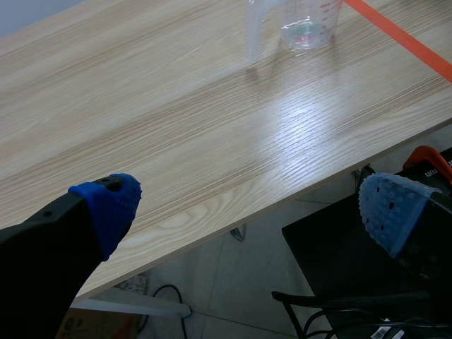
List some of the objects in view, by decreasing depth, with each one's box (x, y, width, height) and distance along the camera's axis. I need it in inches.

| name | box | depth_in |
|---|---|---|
| cardboard box | [56, 309, 85, 30] | 25.9 |
| clear plastic measuring cup | [246, 0, 97, 63] | 13.7 |
| orange tape strip | [344, 0, 108, 82] | 13.2 |

